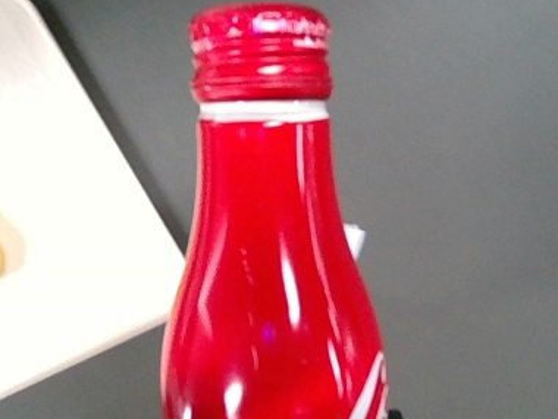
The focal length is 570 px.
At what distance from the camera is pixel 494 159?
1.359ft

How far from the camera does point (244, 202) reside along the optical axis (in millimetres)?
113

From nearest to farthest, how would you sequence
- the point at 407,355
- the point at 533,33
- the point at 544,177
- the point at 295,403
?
the point at 295,403, the point at 533,33, the point at 544,177, the point at 407,355

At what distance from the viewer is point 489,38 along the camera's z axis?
15.49 inches

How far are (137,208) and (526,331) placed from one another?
0.324 meters

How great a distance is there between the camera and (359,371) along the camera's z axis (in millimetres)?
115

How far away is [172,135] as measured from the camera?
1.342 feet

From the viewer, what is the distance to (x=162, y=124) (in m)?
0.407

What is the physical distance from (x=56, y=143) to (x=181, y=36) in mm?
115

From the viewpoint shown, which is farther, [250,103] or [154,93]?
[154,93]

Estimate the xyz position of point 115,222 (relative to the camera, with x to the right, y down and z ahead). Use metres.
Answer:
(-0.119, 0.010, 0.421)

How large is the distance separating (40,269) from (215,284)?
14.01 inches

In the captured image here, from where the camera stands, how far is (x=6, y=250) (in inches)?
16.77

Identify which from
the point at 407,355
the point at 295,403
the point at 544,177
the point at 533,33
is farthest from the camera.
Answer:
the point at 407,355

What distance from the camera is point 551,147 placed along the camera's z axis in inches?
16.23

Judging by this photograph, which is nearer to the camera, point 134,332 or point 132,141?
point 132,141

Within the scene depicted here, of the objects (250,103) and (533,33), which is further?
(533,33)

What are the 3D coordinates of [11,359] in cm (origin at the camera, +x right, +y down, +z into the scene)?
(-21.0, 11.8, 44.8)

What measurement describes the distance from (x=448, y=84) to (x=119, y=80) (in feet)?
0.752

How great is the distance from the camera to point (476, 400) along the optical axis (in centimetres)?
46.5

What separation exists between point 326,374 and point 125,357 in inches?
14.71

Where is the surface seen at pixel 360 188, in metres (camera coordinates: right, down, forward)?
(0.061, -0.015, 0.419)

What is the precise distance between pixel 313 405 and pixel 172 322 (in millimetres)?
36
